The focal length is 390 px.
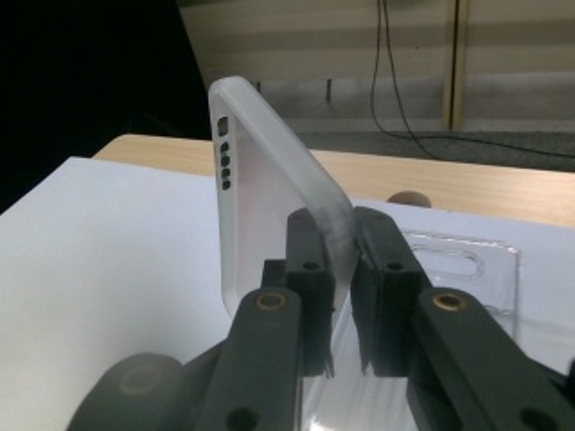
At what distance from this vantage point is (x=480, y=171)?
0.44 metres

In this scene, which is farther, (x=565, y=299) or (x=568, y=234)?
(x=568, y=234)

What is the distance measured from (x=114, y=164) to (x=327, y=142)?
1246mm

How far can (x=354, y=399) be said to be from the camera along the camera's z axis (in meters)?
0.28

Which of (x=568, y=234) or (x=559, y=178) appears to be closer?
(x=568, y=234)

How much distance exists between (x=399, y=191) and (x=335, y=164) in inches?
3.89

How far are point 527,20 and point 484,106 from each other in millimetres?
488

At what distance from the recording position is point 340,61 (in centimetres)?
149.1

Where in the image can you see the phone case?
(268,184)

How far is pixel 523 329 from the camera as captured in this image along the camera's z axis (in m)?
0.28

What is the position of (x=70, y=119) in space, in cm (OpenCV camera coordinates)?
(-62.9, -28.0, 115.3)

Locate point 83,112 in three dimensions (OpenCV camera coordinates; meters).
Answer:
(-0.609, -0.309, 1.184)

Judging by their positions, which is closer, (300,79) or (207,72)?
(300,79)

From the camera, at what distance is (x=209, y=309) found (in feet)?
1.20

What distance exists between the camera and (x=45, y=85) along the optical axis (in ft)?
3.56

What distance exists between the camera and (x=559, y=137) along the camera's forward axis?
1417 mm

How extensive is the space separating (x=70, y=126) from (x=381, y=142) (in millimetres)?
1141

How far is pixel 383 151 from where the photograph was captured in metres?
1.60
